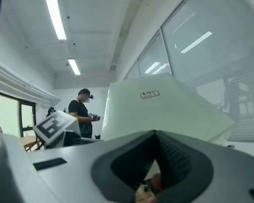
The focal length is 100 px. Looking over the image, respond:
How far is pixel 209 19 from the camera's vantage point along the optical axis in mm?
512

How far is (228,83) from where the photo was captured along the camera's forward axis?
1.713 feet

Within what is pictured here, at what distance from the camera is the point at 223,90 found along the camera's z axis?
0.58m

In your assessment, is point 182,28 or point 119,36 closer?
point 182,28

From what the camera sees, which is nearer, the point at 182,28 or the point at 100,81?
the point at 182,28

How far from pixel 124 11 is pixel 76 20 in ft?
4.12

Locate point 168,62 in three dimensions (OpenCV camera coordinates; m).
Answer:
(0.538, -0.513, 1.178)

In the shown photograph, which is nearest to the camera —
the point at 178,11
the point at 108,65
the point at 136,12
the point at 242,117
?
the point at 242,117

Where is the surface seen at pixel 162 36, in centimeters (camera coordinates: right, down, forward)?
(48.6, -94.3, 121.3)

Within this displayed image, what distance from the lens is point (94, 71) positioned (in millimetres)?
4869

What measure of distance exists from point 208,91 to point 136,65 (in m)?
1.90

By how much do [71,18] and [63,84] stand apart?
3.19 metres

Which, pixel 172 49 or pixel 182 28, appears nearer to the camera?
pixel 182 28

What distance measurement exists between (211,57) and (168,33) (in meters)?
0.76

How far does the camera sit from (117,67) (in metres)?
4.38

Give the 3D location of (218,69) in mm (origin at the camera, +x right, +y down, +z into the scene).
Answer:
(745, -246, 581)

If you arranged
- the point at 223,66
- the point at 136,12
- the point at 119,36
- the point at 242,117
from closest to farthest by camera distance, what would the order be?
the point at 242,117, the point at 223,66, the point at 136,12, the point at 119,36

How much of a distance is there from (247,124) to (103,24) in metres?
3.34

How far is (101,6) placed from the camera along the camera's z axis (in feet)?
5.71

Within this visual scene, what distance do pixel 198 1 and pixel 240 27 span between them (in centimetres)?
57.0

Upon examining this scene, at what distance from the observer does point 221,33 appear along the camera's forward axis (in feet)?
1.50

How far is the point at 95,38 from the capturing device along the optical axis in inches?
110.48

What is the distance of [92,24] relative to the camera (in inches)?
88.61
